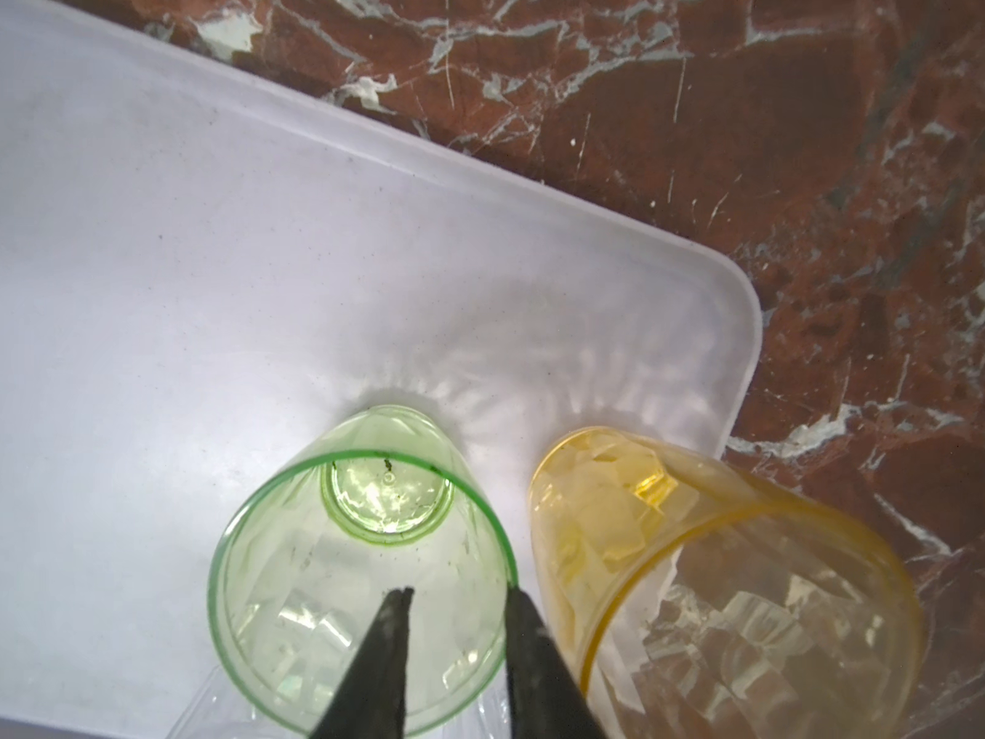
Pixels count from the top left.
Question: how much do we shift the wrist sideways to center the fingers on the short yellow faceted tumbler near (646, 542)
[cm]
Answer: Estimate: 4.3 cm to the right.

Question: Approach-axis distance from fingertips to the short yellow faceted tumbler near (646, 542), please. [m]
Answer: 0.006 m in the pointing direction.

